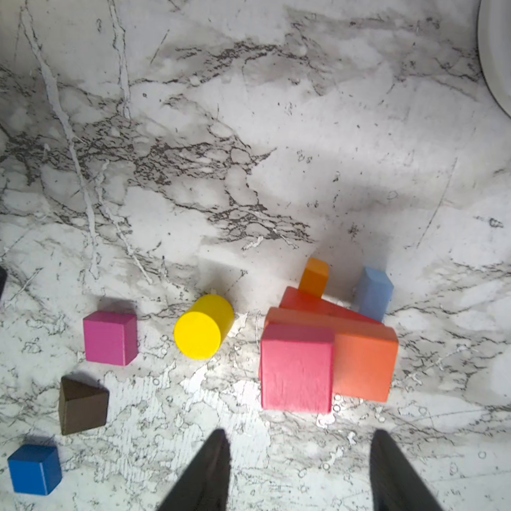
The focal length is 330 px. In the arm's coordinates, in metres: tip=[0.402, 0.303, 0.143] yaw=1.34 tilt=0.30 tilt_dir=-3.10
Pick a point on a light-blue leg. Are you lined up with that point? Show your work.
Light-blue leg: at (372, 292)
Going straight down, the gripper lands at: (306, 380)
Offset right in the picture ~ 0.034 m
Offset up in the picture ~ 0.019 m
Picture right, in the arm's axes = (cos(yaw), sin(yaw)) = (cos(1.34), sin(1.34)) = (0.229, 0.973)
Picture up, in the arm's axes = (-sin(yaw), cos(yaw)) = (-0.973, 0.229)
Move = offset right * picture right + offset up * picture up = 0.034 * (0.229, 0.973) + 0.019 * (-0.973, 0.229) = (-0.011, 0.037) m
New position = tip + move = (0.402, 0.303) + (-0.011, 0.037) = (0.391, 0.340) m
Distance to move = sqrt((-0.011)**2 + 0.037**2) = 0.039 m
Lined up (within 0.02 m)? 0.039 >= 0.02, so no
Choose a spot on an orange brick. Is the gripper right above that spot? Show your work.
Orange brick: at (365, 363)
Going straight down, the gripper lands at: (306, 380)
Offset right in the picture ~ 0.025 m
Offset up in the picture ~ 0.002 m
Picture right, in the arm's axes = (cos(yaw), sin(yaw)) = (cos(1.34), sin(1.34)) = (0.229, 0.973)
Picture up, in the arm's axes = (-sin(yaw), cos(yaw)) = (-0.973, 0.229)
Move = offset right * picture right + offset up * picture up = 0.025 * (0.229, 0.973) + 0.002 * (-0.973, 0.229) = (0.004, 0.025) m
New position = tip + move = (0.402, 0.303) + (0.004, 0.025) = (0.406, 0.328) m
Distance to move = sqrt(0.004**2 + 0.025**2) = 0.025 m
Lined up (within 0.02 m)? 0.025 >= 0.02, so no
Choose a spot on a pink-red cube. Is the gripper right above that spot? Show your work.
Pink-red cube: at (297, 368)
Going straight down, the gripper lands at: (306, 380)
Offset right in the picture ~ -0.004 m
Offset up in the picture ~ 0.005 m
Picture right, in the arm's axes = (cos(yaw), sin(yaw)) = (cos(1.34), sin(1.34)) = (0.229, 0.973)
Picture up, in the arm's axes = (-sin(yaw), cos(yaw)) = (-0.973, 0.229)
Move = offset right * picture right + offset up * picture up = -0.004 * (0.229, 0.973) + 0.005 * (-0.973, 0.229) = (-0.006, -0.003) m
New position = tip + move = (0.402, 0.303) + (-0.006, -0.003) = (0.396, 0.300) m
Distance to move = sqrt((-0.006)**2 + (-0.003)**2) = 0.007 m
Lined up (within 0.02 m)? 0.007 < 0.02, so yes
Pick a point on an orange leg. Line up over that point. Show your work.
Orange leg: at (314, 277)
Going straight down, the gripper lands at: (306, 380)
Offset right in the picture ~ 0.001 m
Offset up in the picture ~ 0.027 m
Picture right, in the arm's axes = (cos(yaw), sin(yaw)) = (cos(1.34), sin(1.34)) = (0.229, 0.973)
Picture up, in the arm's axes = (-sin(yaw), cos(yaw)) = (-0.973, 0.229)
Move = offset right * picture right + offset up * picture up = 0.001 * (0.229, 0.973) + 0.027 * (-0.973, 0.229) = (-0.026, 0.007) m
New position = tip + move = (0.402, 0.303) + (-0.026, 0.007) = (0.376, 0.310) m
Distance to move = sqrt((-0.026)**2 + 0.007**2) = 0.027 m
Lined up to begin with (within 0.02 m)? 0.027 >= 0.02, so no
